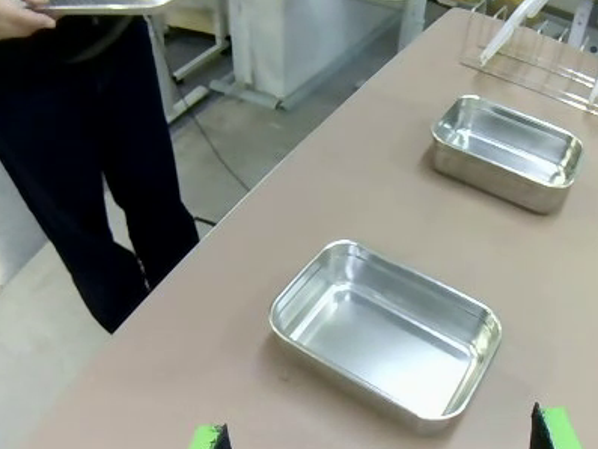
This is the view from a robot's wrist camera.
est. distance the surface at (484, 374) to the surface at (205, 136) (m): 1.94
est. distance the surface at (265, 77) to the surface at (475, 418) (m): 2.13
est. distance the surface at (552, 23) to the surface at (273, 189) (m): 2.45
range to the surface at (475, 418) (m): 0.44
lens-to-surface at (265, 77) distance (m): 2.38
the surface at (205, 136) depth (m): 2.23
